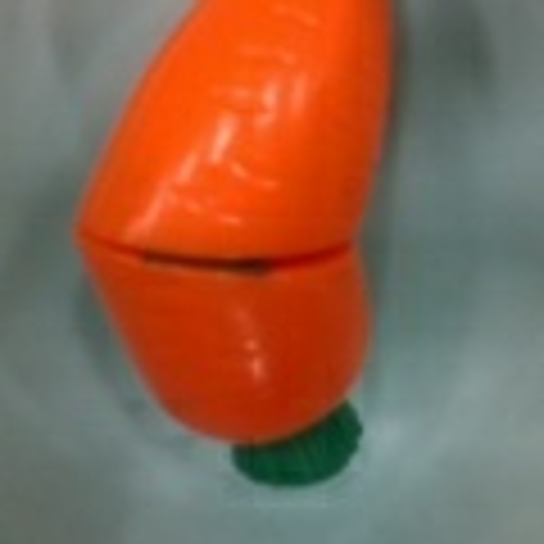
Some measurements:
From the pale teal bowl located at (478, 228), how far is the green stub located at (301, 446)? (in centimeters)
Roughly 4.6 cm in a straight line.
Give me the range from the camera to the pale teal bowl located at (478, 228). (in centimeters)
11.3 cm or so.
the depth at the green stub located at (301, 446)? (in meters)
About 0.101 m from the camera.
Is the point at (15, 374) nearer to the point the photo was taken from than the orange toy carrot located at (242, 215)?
No.
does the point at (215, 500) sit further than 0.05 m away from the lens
Yes.
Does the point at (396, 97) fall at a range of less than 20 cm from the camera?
Yes.
